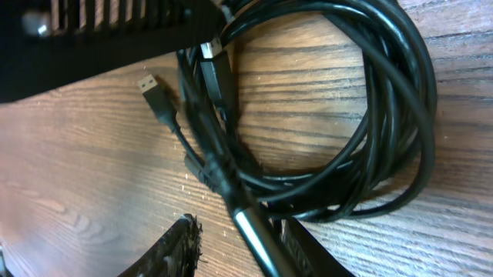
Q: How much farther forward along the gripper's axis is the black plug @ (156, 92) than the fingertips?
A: 10.1 centimeters
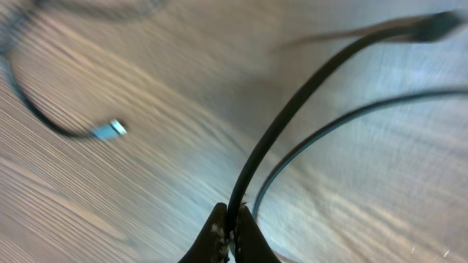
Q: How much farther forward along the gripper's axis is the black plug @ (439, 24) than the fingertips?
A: 7.3 centimeters
